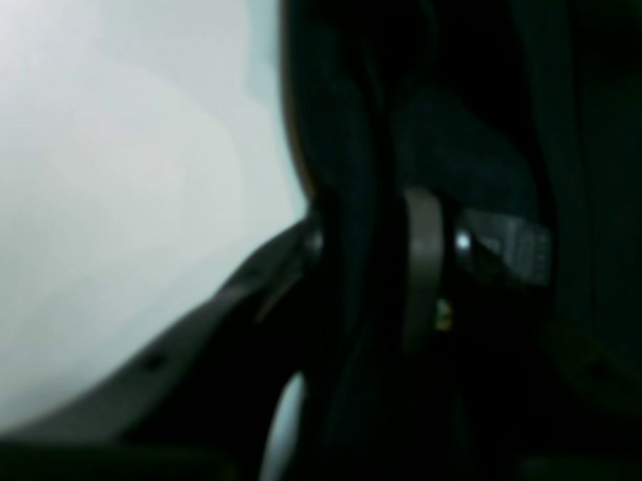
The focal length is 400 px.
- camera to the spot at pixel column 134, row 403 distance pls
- About 56 millimetres
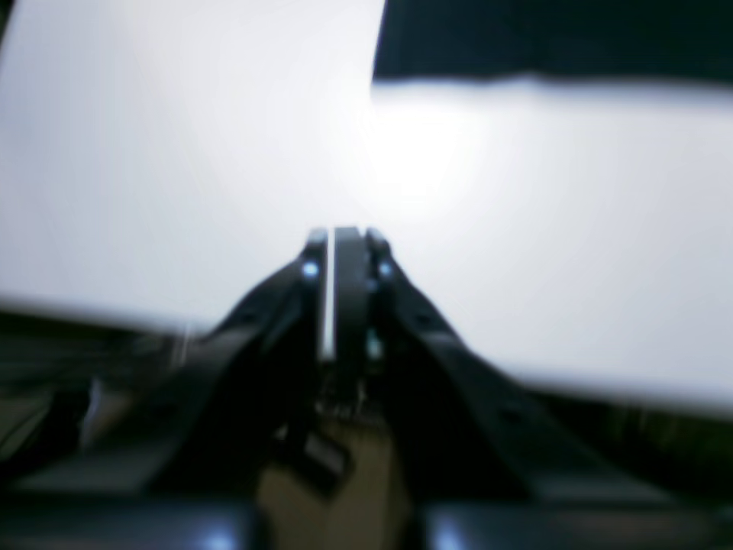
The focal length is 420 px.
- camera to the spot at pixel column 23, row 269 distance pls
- About 233 millimetres
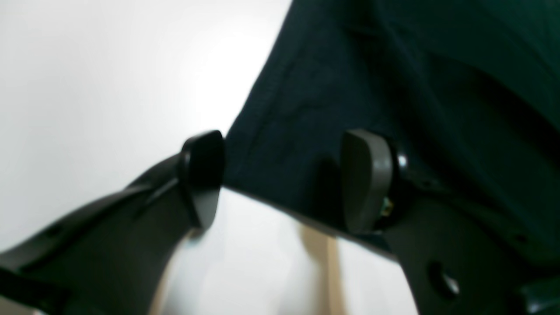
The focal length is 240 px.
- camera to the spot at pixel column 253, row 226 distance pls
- About 117 millimetres
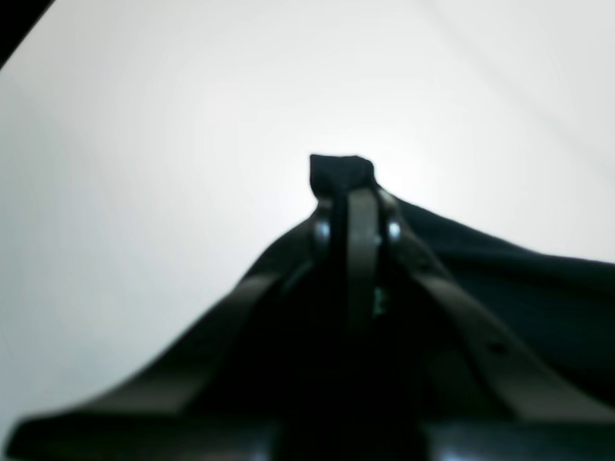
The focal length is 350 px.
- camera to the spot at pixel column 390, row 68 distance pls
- About 251 millimetres
